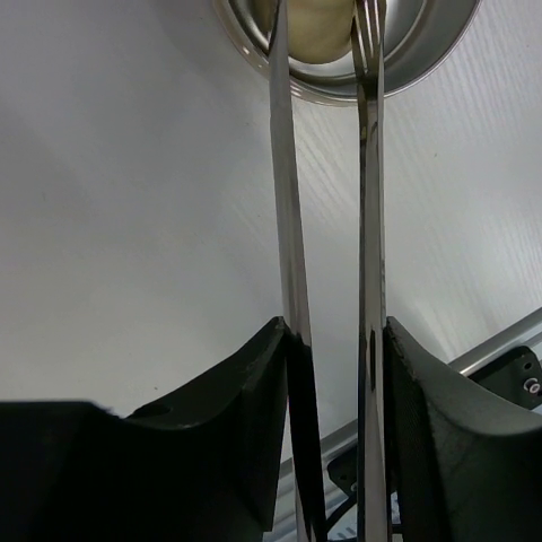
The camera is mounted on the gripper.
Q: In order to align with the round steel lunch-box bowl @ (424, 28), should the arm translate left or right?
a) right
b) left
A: a) right
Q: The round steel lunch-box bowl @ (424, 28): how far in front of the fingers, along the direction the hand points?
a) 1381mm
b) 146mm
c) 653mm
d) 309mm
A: b) 146mm
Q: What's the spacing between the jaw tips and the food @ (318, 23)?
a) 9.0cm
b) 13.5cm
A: b) 13.5cm
